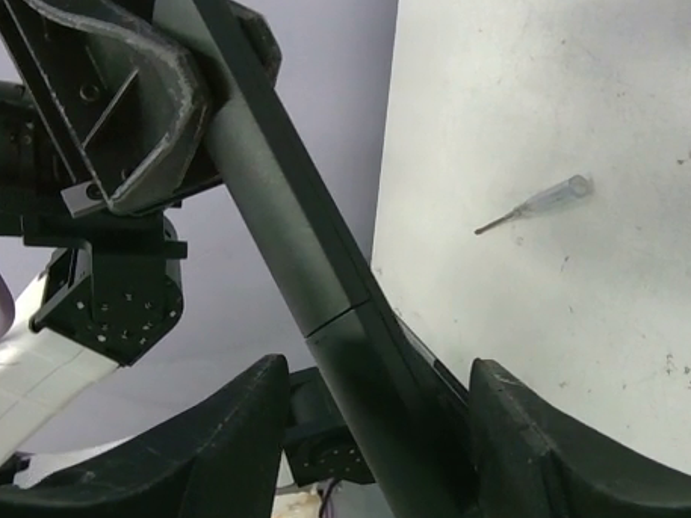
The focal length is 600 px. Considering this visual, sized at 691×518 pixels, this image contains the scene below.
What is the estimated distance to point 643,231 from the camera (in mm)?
302

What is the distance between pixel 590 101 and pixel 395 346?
0.886ft

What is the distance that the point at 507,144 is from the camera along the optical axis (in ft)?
1.405

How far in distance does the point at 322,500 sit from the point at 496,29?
0.628 m

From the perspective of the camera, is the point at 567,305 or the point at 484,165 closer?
the point at 567,305

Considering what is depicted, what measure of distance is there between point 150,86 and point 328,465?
347 millimetres

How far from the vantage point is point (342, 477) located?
0.460 m

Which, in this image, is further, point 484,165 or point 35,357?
point 484,165

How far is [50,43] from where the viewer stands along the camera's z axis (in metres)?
0.207

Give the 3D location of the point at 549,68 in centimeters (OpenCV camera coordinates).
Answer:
(13.1, -12.2, 38.0)

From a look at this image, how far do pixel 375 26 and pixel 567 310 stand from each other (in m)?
0.454

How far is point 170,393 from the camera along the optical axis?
0.757 m

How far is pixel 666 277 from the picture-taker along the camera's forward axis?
0.286 metres

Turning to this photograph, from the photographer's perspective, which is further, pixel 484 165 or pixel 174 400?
pixel 174 400

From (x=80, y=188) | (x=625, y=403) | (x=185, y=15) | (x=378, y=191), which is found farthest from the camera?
(x=378, y=191)

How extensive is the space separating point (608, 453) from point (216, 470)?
5.6 cm

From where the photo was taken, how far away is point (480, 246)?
1.527ft

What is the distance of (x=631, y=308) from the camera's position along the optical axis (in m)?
0.308

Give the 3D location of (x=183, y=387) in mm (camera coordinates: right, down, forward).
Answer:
(-204, 163, 760)

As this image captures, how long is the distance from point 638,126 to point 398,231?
33.9 cm

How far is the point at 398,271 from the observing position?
0.627 metres

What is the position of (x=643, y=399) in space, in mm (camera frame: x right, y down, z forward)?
(157, 74, 299)

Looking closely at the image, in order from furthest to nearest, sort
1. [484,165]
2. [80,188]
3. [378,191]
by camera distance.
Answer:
[378,191] > [484,165] > [80,188]
